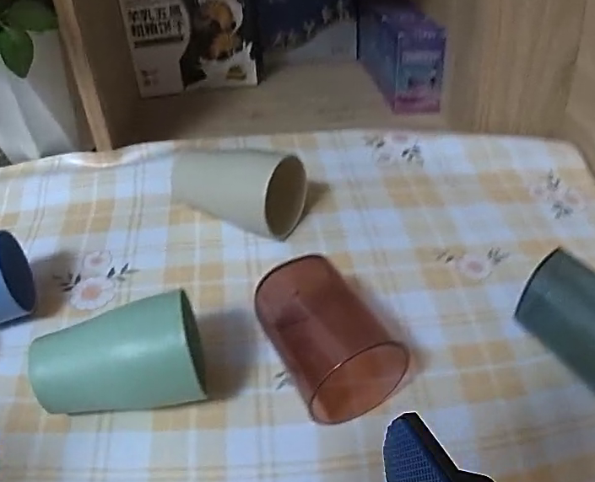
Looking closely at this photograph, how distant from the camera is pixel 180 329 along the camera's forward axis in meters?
0.282

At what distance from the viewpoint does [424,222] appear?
46.3 cm

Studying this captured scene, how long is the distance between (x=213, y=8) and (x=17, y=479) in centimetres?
59.6

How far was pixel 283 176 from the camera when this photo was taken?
1.442ft

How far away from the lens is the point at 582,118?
53.1 centimetres

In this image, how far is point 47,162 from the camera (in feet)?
1.737

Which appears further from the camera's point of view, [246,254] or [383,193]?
[383,193]

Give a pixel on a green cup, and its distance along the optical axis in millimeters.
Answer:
(117, 356), 281 millimeters

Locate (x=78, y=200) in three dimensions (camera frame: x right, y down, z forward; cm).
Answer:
(-21.5, -4.3, 48.5)

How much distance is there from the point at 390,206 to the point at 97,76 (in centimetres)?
31.4

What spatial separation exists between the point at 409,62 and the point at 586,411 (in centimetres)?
45.0

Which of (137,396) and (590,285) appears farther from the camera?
(590,285)

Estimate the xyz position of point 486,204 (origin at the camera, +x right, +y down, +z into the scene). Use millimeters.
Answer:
(186, -38, 485)

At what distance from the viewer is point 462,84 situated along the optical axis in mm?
582

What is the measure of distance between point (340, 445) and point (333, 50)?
2.073 feet

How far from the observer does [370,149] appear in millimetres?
551

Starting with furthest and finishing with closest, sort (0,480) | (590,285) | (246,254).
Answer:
1. (246,254)
2. (590,285)
3. (0,480)

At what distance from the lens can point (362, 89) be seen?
713 mm
